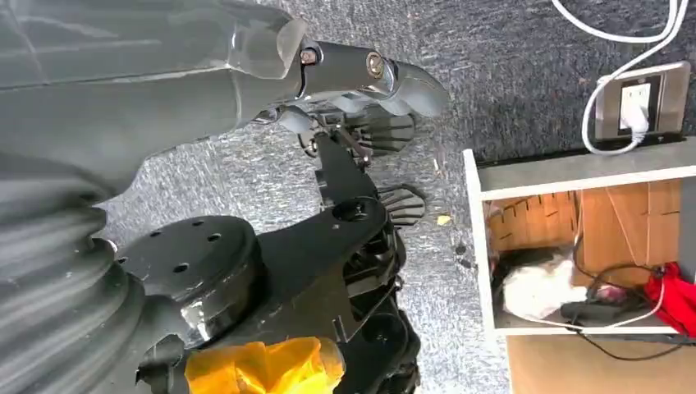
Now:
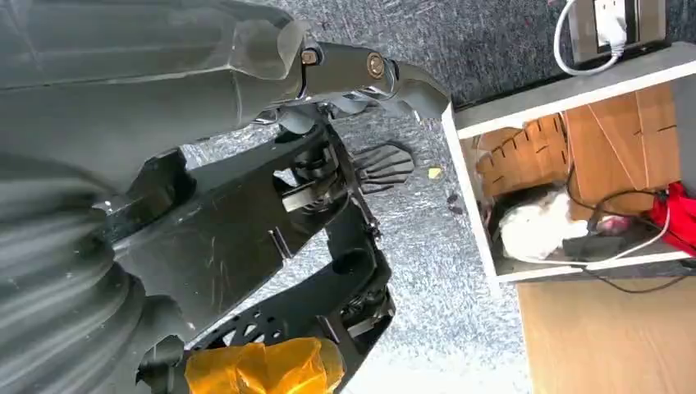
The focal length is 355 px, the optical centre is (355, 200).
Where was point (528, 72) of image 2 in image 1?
[550, 141]
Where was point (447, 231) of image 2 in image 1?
[446, 275]
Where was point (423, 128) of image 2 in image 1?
[439, 177]
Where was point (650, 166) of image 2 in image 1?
[651, 245]
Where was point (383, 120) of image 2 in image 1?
[401, 163]
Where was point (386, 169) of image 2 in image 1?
[398, 211]
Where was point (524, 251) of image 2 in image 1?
[523, 309]
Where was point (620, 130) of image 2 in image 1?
[630, 209]
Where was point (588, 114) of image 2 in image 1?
[602, 190]
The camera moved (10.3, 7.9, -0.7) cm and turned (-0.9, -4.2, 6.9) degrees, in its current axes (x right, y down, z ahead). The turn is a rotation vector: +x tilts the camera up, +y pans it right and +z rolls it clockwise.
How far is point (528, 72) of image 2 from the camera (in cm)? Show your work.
Same point in image 1: (550, 141)
Lens distortion: small
Corrected for the turn = (550, 141) rotated by (0.9, 4.2, -6.9) degrees = (577, 107)
Shift in x = 577 - 528 = 49 px
Pixels from centre = 577 - 355 = 222 px
Depth = (focal length * move right - pixels from centre * move ahead) / shift = (355 * 10.3 - 222 * (-0.7)) / 49 = (3656.5 - (-155.4)) / 49 = 3811.9 / 49 = 77.8 cm
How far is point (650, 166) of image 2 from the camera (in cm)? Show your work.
Same point in image 1: (651, 245)
Lens distortion: small
Corrected for the turn = (651, 245) rotated by (0.9, 4.2, -6.9) degrees = (701, 202)
Shift in x = 701 - 650 = 51 px
Pixels from centre = 701 - 355 = 346 px
Depth = (focal length * move right - pixels from centre * move ahead) / shift = (355 * 10.3 - 346 * (-0.7)) / 51 = (3656.5 - (-242.2)) / 51 = 3898.7 / 51 = 76.4 cm
